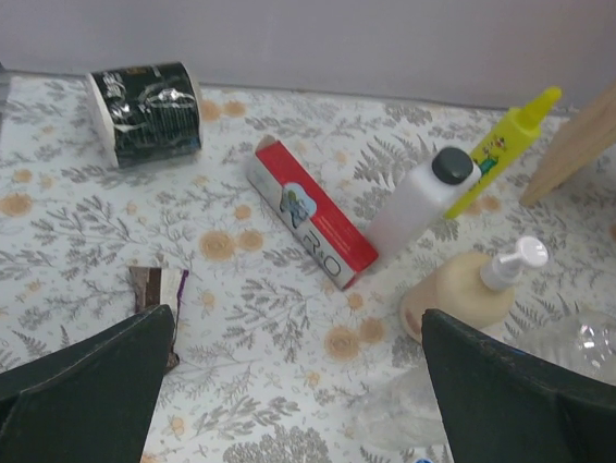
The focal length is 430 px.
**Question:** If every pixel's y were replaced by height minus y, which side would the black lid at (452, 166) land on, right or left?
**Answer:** right

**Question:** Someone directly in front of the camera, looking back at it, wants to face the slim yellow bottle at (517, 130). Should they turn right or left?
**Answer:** left

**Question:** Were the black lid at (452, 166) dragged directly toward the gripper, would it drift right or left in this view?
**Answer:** left

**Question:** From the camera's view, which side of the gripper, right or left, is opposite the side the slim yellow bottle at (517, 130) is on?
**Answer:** left

